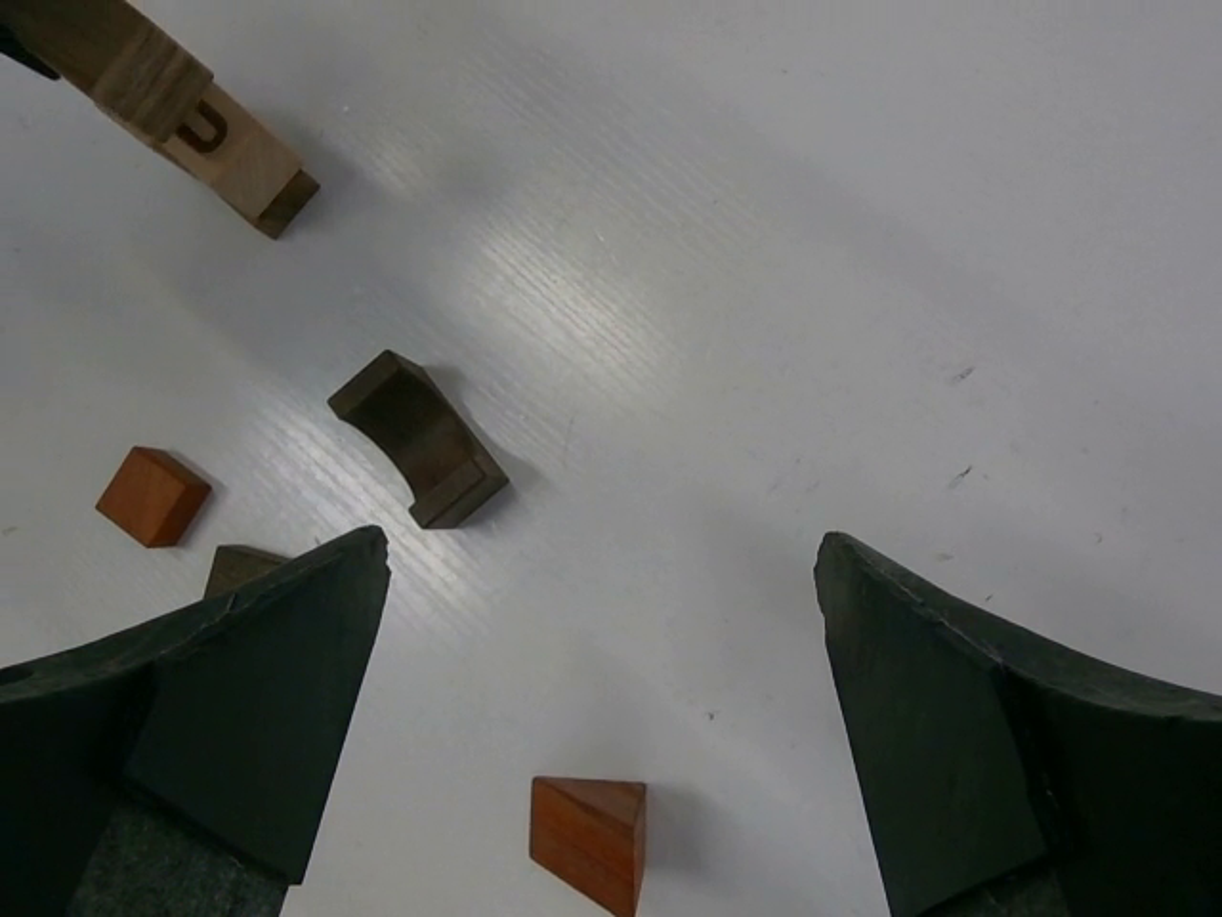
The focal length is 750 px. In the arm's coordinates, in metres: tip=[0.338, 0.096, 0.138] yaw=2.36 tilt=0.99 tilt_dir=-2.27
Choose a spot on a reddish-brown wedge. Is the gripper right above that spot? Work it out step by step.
Reddish-brown wedge: pixel (590, 841)
Where the gripper would land: (659, 544)
Error right in the image: about -0.020 m
Error up in the image: about -0.096 m
Image right, in the arm's axes = (cos(yaw), sin(yaw)) = (cos(2.36), sin(2.36)) = (-0.710, 0.704)
Image up, in the arm's axes = (-sin(yaw), cos(yaw)) = (-0.704, -0.710)
Move = error right * image right + error up * image up = -0.020 * (-0.710, 0.704) + (-0.096) * (-0.704, -0.710) = (0.082, 0.054) m
Goal = tip + move = (0.338, 0.096) + (0.082, 0.054) = (0.420, 0.150) m
Length of the move = sqrt(0.082^2 + 0.054^2) = 0.098 m
Lined up (within 0.02 m)? 0.098 >= 0.02, so no
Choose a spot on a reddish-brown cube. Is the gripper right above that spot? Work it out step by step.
Reddish-brown cube: pixel (153, 495)
Where the gripper would land: (659, 544)
Error right in the image: about -0.193 m
Error up in the image: about 0.018 m
Image right, in the arm's axes = (cos(yaw), sin(yaw)) = (cos(2.36), sin(2.36)) = (-0.710, 0.704)
Image up, in the arm's axes = (-sin(yaw), cos(yaw)) = (-0.704, -0.710)
Move = error right * image right + error up * image up = -0.193 * (-0.710, 0.704) + 0.018 * (-0.704, -0.710) = (0.124, -0.149) m
Goal = tip + move = (0.338, 0.096) + (0.124, -0.149) = (0.462, -0.053) m
Length of the move = sqrt(0.124^2 + (-0.149)^2) = 0.194 m
Lined up (within 0.02 m)? 0.194 >= 0.02, so no
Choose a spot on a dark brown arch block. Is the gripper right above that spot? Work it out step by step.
Dark brown arch block: pixel (417, 438)
Where the gripper would land: (659, 544)
Error right in the image: about -0.088 m
Error up in the image: about 0.039 m
Image right, in the arm's axes = (cos(yaw), sin(yaw)) = (cos(2.36), sin(2.36)) = (-0.710, 0.704)
Image up, in the arm's axes = (-sin(yaw), cos(yaw)) = (-0.704, -0.710)
Move = error right * image right + error up * image up = -0.088 * (-0.710, 0.704) + 0.039 * (-0.704, -0.710) = (0.035, -0.090) m
Goal = tip + move = (0.338, 0.096) + (0.035, -0.090) = (0.373, 0.006) m
Length of the move = sqrt(0.035^2 + (-0.090)^2) = 0.097 m
Lined up (within 0.02 m)? 0.097 >= 0.02, so no
